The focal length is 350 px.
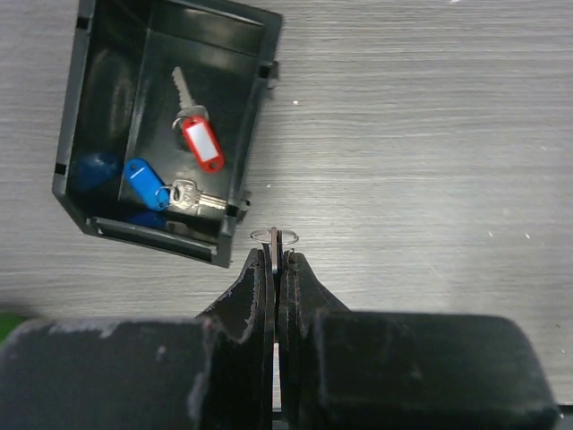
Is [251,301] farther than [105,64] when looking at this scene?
No

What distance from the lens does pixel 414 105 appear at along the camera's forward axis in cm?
29.2

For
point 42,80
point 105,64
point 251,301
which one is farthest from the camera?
point 42,80

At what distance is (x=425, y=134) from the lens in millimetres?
296

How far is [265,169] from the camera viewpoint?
29.9 cm

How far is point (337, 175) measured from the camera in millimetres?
301

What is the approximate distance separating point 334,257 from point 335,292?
0.03 meters

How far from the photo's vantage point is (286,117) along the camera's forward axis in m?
0.29

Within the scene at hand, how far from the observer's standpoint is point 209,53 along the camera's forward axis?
0.28 meters

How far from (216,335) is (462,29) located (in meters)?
0.33

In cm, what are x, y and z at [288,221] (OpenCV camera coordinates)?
(0.1, 0.4, 30.7)

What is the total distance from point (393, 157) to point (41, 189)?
0.30 metres

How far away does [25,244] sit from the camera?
307 millimetres

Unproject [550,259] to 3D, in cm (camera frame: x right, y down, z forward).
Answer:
(24.0, 3.9, 31.7)

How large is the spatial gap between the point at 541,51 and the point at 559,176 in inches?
4.17

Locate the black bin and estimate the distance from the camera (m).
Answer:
(258, 98), 0.214 m

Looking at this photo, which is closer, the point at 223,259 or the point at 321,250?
the point at 223,259

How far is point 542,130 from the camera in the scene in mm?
297
